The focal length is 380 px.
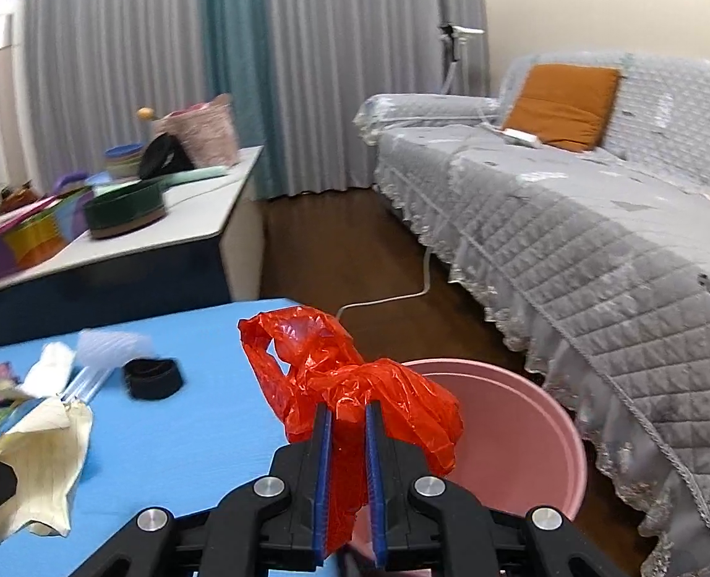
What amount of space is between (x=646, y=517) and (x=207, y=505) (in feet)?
1.826

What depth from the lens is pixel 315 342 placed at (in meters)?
0.172

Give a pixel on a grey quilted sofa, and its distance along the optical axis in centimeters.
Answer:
(625, 263), 41.9 centimeters

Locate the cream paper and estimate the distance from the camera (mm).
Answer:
[44, 462], 128 mm

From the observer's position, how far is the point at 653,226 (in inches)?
15.79

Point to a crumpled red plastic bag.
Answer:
[341, 375]

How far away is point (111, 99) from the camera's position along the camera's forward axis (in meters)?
1.729

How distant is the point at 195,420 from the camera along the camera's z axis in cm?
29.8

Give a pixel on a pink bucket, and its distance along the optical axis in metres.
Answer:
(533, 412), 0.350 metres

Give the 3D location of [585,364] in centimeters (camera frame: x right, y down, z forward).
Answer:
(37.1, 11.4, 51.9)

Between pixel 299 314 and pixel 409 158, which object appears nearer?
pixel 299 314

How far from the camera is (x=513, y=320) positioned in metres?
0.731

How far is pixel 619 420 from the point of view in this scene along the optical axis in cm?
43.4

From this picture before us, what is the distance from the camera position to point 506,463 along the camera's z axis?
0.382m

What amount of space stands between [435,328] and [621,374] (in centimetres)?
55.1

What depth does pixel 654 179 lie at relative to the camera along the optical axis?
73.1cm

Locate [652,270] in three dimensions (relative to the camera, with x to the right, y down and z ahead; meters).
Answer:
(0.375, -0.033, 0.371)

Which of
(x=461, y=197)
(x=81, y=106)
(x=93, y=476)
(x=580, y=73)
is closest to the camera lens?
(x=93, y=476)

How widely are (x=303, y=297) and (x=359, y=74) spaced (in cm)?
155.9

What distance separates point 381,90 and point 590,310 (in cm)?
200.6

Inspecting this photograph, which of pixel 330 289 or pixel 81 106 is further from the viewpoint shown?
pixel 81 106
